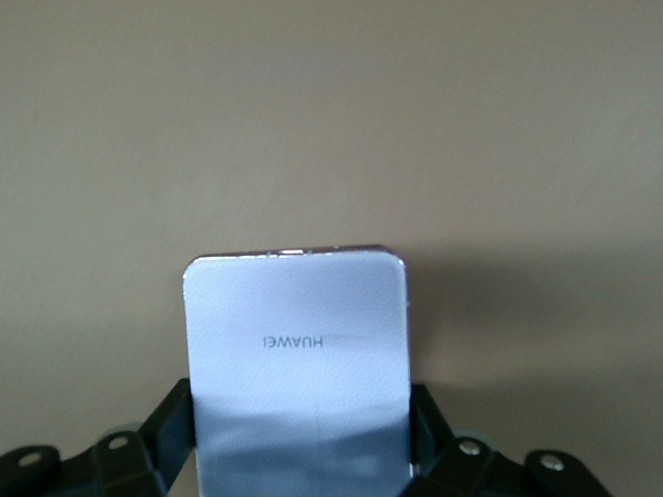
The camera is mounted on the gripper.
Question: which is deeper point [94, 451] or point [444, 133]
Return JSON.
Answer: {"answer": "point [444, 133]"}

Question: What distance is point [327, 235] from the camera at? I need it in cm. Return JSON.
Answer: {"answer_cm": 16}

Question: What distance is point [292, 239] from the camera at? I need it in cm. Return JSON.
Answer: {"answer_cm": 16}

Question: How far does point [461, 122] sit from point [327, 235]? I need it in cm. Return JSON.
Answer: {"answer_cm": 7}

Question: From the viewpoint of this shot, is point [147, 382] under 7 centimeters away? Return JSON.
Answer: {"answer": false}

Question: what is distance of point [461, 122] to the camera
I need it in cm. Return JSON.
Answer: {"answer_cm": 15}

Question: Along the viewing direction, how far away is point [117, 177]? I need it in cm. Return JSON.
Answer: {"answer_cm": 16}

